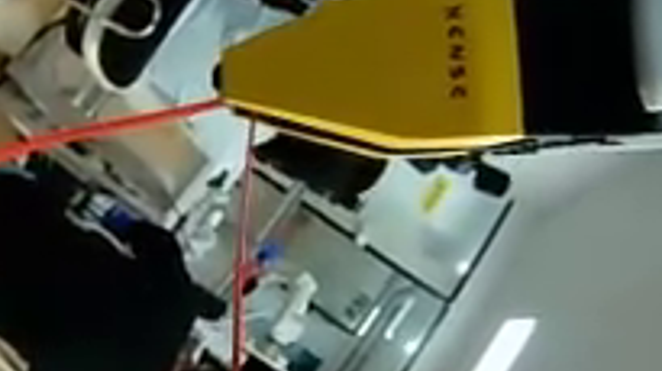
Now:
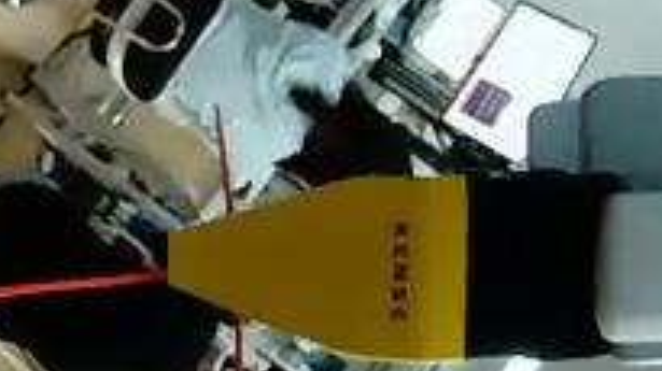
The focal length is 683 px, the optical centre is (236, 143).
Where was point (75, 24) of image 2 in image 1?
[50, 15]
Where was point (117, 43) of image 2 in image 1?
[93, 30]
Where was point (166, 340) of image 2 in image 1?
[146, 327]
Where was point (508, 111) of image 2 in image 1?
hidden
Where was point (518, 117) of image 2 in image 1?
hidden
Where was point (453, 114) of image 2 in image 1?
hidden
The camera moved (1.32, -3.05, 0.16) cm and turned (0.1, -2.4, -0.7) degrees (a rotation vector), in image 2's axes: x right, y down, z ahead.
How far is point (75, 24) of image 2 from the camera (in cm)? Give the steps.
Match in image 1: (50, 15)
Lens distortion: too large to triangulate
Depth ≈ 220.8 cm
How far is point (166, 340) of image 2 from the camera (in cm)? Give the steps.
Match in image 1: (146, 327)
Lens distortion: too large to triangulate
Depth ≈ 146.0 cm
